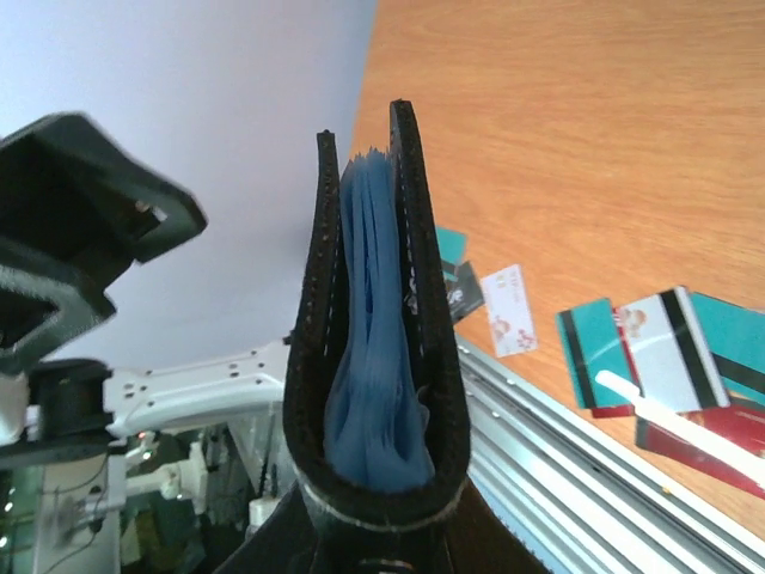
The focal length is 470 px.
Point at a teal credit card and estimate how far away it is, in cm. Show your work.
Pixel: (593, 347)
Edge pixels: (580, 306), (610, 406)
Span in the image = √((610 - 580)² + (406 - 306)²) = 104 px
Real span ≈ 8.5 cm
Depth = focal length × real span / span in the image = 470 × 8.5 / 104 = 38.4 cm
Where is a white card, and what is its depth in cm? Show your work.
Pixel: (514, 335)
Edge pixels: (500, 271), (517, 353)
Span in the image = √((517 - 500)² + (353 - 271)²) = 84 px
Real span ≈ 8.4 cm
Depth = focal length × real span / span in the image = 470 × 8.4 / 84 = 47.0 cm
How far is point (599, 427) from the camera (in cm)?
38.7
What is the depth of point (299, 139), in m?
0.772
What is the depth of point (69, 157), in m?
0.177
